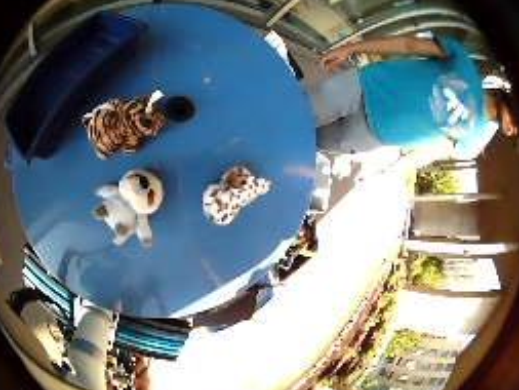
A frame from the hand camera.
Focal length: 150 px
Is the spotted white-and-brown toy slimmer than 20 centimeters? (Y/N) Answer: Y
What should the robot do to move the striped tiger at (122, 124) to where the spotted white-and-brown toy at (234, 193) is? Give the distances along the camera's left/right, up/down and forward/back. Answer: 20.8 centimeters right, 13.3 centimeters down, 11.3 centimeters forward
